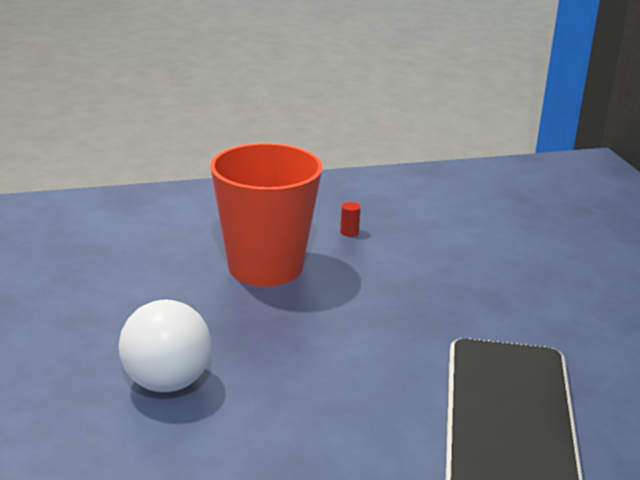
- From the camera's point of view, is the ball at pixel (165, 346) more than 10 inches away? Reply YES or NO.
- YES
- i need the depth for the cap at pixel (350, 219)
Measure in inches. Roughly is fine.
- Roughly 31 inches from the viewpoint.
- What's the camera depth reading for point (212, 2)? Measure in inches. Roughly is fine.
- That's 176 inches.
